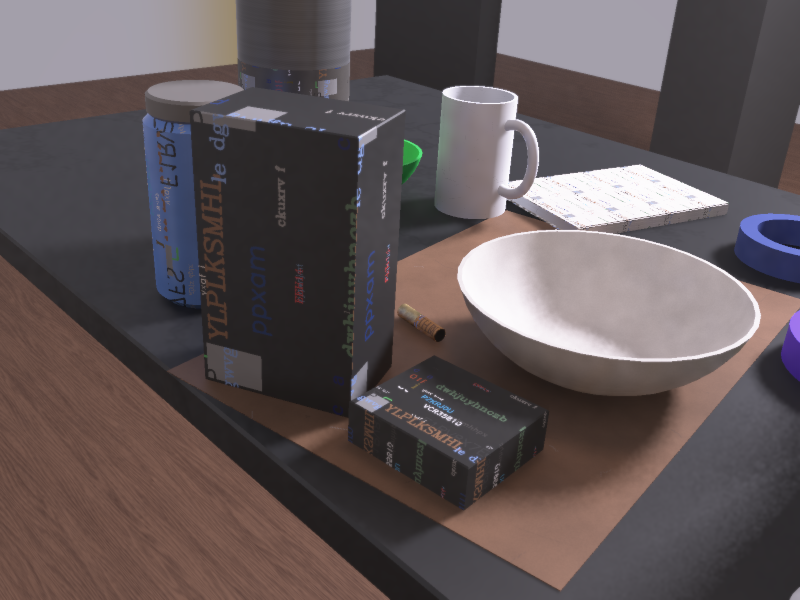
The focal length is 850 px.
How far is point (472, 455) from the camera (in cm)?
43.3
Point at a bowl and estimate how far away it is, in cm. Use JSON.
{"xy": [606, 310], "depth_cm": 62.8}
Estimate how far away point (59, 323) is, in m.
2.365
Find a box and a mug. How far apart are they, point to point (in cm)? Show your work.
Box: pixel (448, 429), depth ≈ 45.2 cm
Mug: pixel (480, 152), depth ≈ 77.9 cm
Offset in the image plane ≈ 20.9 cm
Depth offset = 77.9 − 45.2 = 32.7 cm
Total distance = √(offset in the image plane² + depth offset²) = √(20.9² + 32.7²) = 38.8 cm
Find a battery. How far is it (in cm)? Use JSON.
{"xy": [421, 322], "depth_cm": 59.8}
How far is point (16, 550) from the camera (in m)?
1.591
